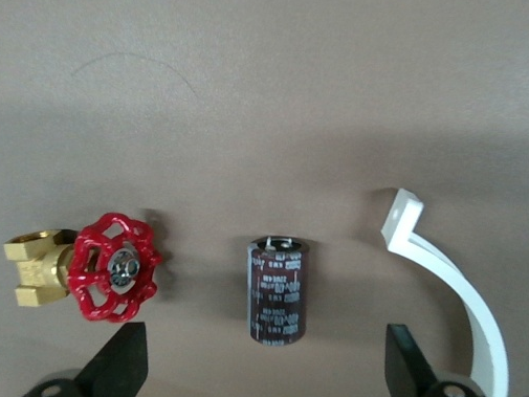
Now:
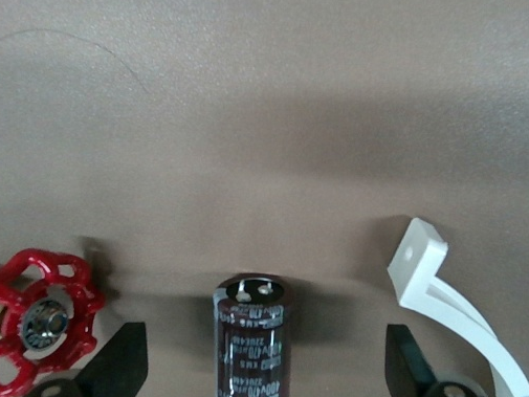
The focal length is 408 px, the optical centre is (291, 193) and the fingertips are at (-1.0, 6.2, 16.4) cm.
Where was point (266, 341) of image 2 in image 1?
[288, 278]
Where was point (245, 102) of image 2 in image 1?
[271, 103]
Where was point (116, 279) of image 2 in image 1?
[170, 242]
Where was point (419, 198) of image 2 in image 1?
[403, 174]
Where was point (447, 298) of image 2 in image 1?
[424, 246]
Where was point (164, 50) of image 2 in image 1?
[211, 66]
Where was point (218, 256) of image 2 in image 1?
[250, 221]
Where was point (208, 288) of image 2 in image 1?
[242, 248]
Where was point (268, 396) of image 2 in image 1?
[290, 325]
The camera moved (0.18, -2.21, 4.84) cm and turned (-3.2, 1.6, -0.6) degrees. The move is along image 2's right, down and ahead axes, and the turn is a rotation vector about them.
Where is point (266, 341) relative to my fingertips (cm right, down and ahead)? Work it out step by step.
Same point in image 1: (288, 278)
Lens distortion: small
Corrected for the turn = (288, 278) rotated by (3.2, -1.6, 0.6) degrees = (276, 254)
Parallax in y = 254 - 341 = -87 px
Pixels from centre = 254 - 193 = 61 px
Depth = (focal length · move down - pixels from centre · move ahead) / parallax = (408 · (-2.21) - 61 · 4.84) / (-87) = (-901.68 - 295.24) / (-87) = -1196.92 / (-87) = 13.8 cm
Right of the camera = (x - centre x) · depth / focal length = (266 - 291) · 13.8 / 408 = -0.8 cm
Down from the camera = (y - centre y) · depth / focal length = (341 - 193) · 13.8 / 408 = 5.0 cm
Offset = (right, down, depth) - fingertips = (-0.8, 5.0, 13.8) - (-1.0, 6.2, 16.4) = (0.2, -1.2, -2.6) cm
Is that point where the fingertips would close? maybe
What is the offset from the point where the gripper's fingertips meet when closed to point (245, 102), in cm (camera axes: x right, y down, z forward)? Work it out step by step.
Same point in image 1: (271, 103)
Lens distortion: small
Corrected for the turn = (271, 103) rotated by (3.2, -1.6, 0.6) degrees = (260, 78)
Parallax in y = 78 - 102 = -24 px
Pixels from centre = 78 - 193 = -115 px
Depth = (focal length · move down - pixels from centre · move ahead) / parallax = (408 · (-2.21) - (-115) · 4.84) / (-24) = (-901.68 - (-556.6)) / (-24) = -345.08 / (-24) = 14.4 cm
Right of the camera = (x - centre x) · depth / focal length = (245 - 291) · 14.4 / 408 = -1.6 cm
Down from the camera = (y - centre y) · depth / focal length = (102 - 193) · 14.4 / 408 = -3.2 cm
Offset = (right, down, depth) - fingertips = (-1.6, -3.2, 14.4) - (-1.0, 6.2, 16.4) = (-0.6, -9.4, -2.0) cm
Is that point where the fingertips would close? no
